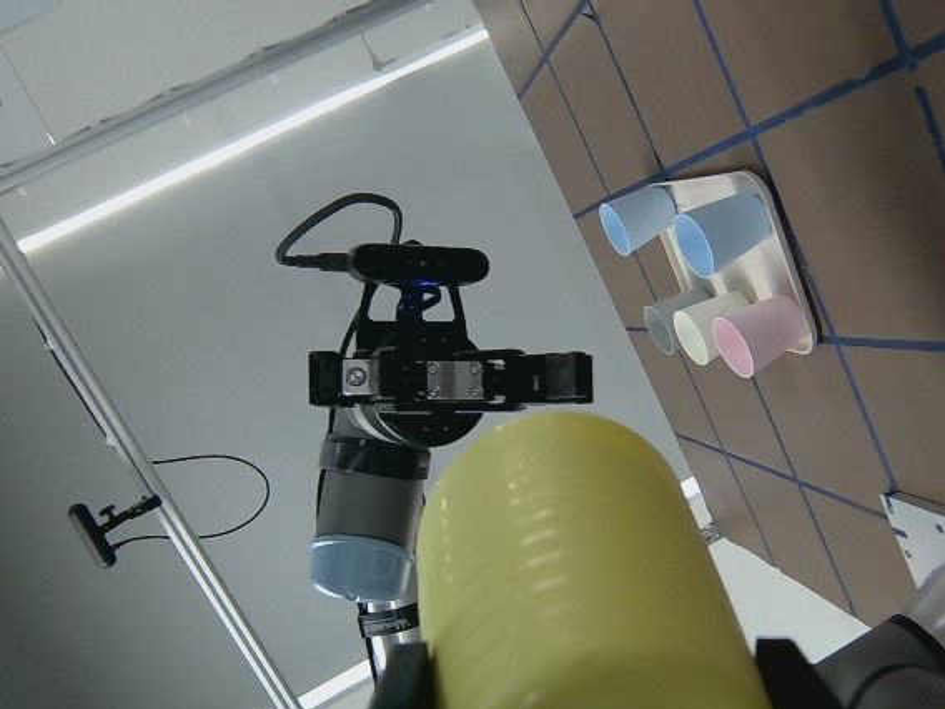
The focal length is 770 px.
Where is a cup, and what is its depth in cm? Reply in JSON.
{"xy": [719, 232], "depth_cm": 81.3}
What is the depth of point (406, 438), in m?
0.455
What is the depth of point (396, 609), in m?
0.660
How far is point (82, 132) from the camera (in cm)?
136.7
